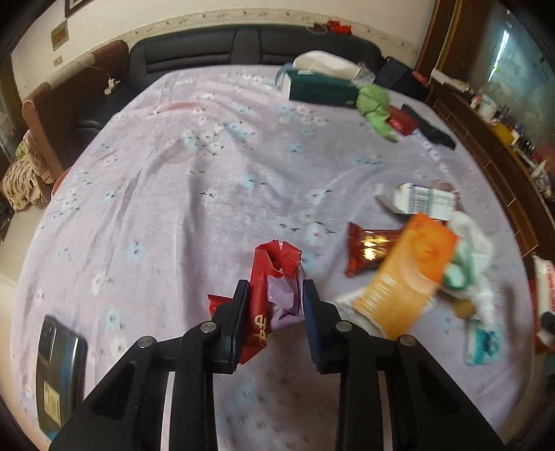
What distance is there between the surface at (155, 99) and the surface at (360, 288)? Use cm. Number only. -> 50.6
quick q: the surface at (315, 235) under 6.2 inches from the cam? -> No
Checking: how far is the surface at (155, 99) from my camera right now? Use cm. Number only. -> 34.3
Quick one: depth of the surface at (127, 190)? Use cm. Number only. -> 21.0
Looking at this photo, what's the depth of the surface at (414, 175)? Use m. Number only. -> 0.275
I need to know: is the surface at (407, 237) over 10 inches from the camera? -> No
